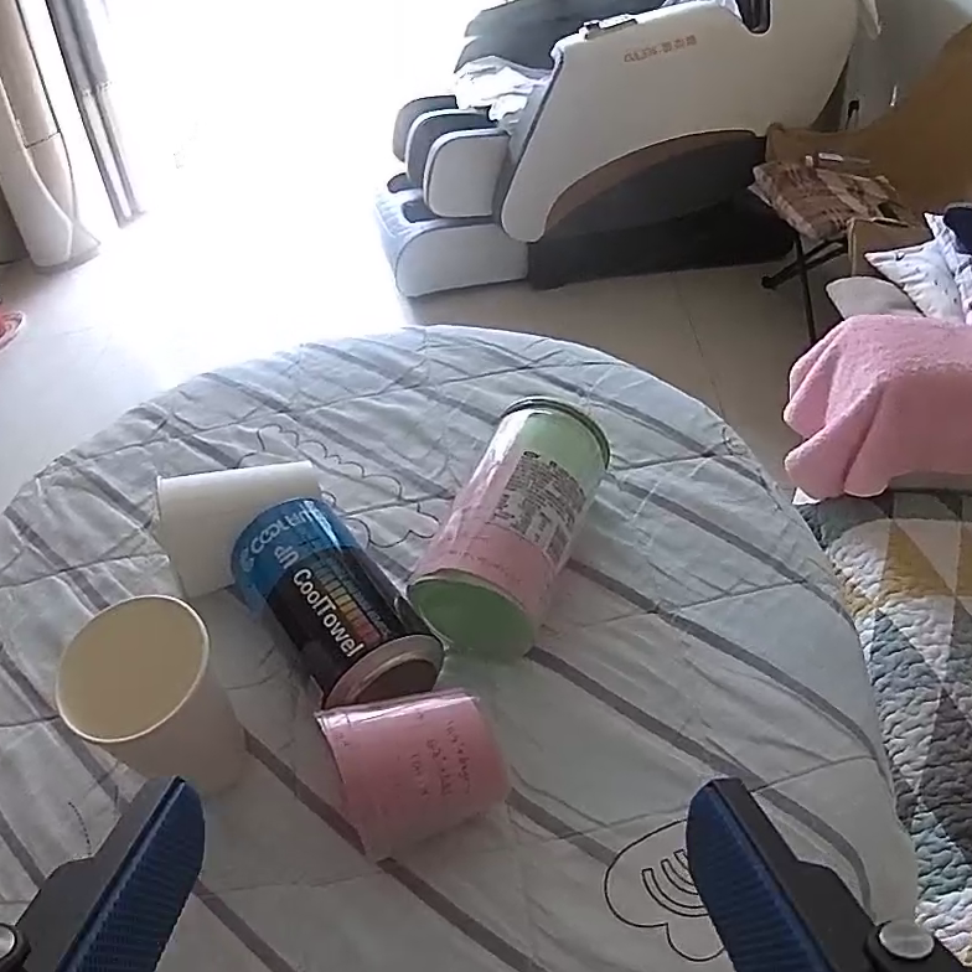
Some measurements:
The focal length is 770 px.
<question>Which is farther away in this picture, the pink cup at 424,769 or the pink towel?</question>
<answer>The pink towel</answer>
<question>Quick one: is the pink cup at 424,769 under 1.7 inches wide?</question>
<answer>No</answer>
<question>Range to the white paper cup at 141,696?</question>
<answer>12 inches</answer>
